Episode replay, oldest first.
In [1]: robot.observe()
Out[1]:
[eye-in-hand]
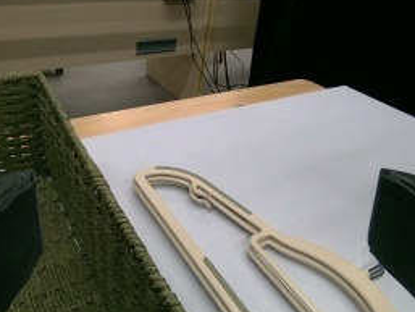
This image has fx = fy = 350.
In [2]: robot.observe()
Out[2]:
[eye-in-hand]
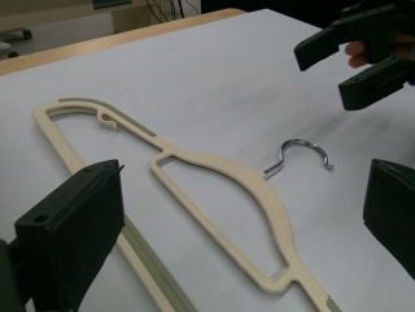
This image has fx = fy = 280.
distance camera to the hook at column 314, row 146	29.6 cm
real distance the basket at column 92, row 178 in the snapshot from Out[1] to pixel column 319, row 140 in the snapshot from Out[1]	41.7 cm
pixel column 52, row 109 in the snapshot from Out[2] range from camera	30.5 cm
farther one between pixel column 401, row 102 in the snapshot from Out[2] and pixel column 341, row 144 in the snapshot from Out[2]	pixel column 401, row 102 in the snapshot from Out[2]
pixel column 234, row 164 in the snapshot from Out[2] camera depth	26.8 cm
